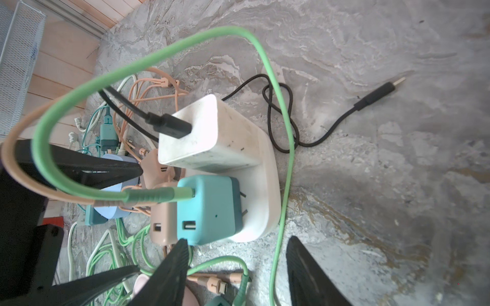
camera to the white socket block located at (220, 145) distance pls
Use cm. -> 9.1
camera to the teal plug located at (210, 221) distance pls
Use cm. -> 10.3
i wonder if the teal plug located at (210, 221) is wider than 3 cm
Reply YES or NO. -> YES
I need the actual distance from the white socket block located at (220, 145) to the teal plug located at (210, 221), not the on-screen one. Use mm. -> 45
